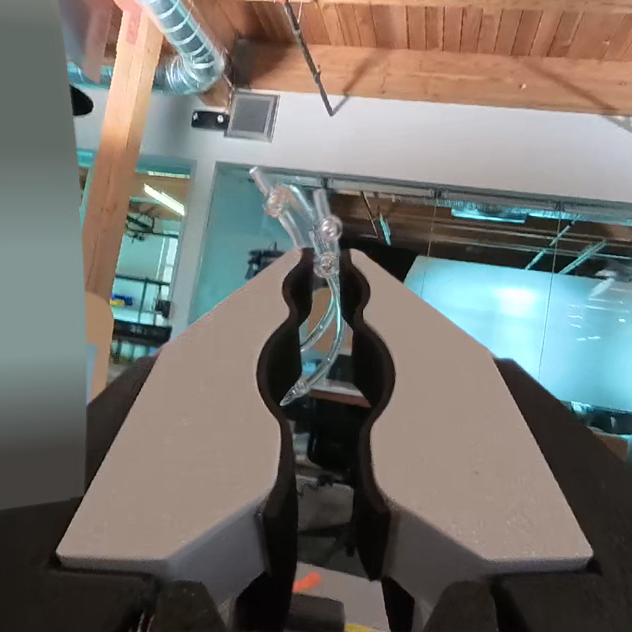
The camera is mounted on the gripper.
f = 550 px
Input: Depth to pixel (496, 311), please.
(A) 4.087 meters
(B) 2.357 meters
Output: A
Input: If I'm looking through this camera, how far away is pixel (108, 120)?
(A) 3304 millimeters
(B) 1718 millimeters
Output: A
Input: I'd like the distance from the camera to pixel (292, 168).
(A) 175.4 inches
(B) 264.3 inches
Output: A
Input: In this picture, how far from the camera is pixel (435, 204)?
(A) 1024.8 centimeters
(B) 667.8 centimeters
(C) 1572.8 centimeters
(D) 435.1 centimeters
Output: D
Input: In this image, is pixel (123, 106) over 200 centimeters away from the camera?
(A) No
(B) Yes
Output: B
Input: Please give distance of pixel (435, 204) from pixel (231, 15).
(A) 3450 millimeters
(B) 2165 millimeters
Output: B
